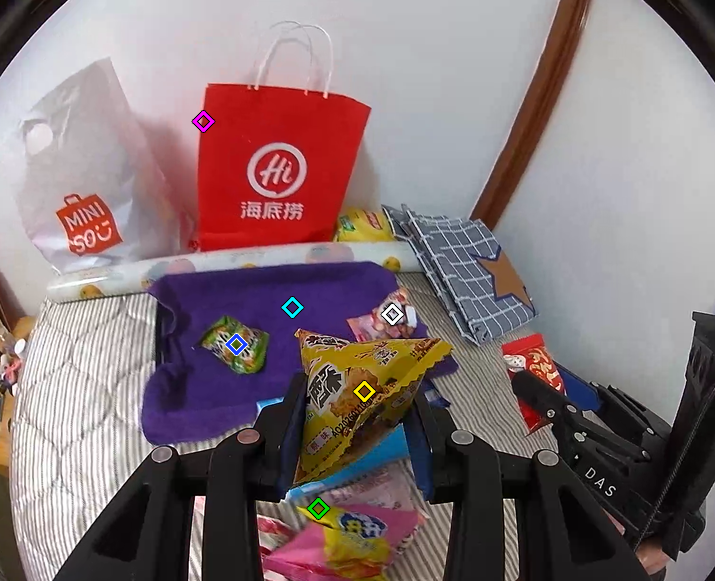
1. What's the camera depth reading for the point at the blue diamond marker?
28.8 centimetres
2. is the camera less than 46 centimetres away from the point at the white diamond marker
yes
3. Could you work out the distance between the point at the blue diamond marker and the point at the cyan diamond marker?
12.2 centimetres
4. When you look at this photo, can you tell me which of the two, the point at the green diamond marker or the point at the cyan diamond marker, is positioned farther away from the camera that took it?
the point at the cyan diamond marker
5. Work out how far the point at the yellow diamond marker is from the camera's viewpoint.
8.2 centimetres
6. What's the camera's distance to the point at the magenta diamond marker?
28.4 centimetres
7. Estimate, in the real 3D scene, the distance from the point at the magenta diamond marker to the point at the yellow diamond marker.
37.0 centimetres
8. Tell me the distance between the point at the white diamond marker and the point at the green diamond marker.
23.4 centimetres
